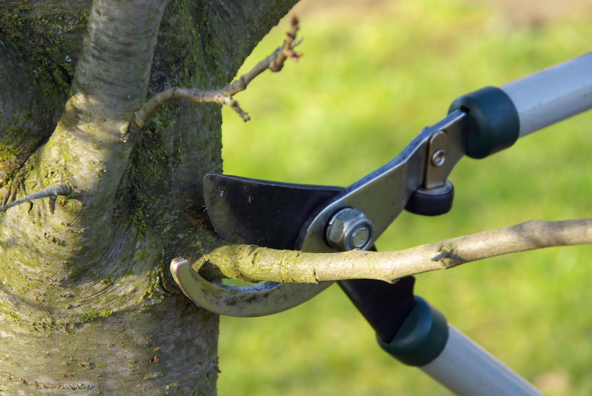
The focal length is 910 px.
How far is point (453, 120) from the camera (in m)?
0.515
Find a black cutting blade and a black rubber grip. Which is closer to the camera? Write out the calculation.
Black cutting blade: pixel (260, 208), depth ≈ 45.5 cm
Black rubber grip: pixel (488, 120), depth ≈ 50.9 cm
Compare the depths: 45.5 < 50.9
Closer: black cutting blade
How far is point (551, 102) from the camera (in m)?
0.516
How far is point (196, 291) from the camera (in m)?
0.418
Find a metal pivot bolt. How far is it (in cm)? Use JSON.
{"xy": [350, 230], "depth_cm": 46.9}
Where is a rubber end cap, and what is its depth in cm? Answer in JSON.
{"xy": [431, 200], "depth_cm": 51.4}
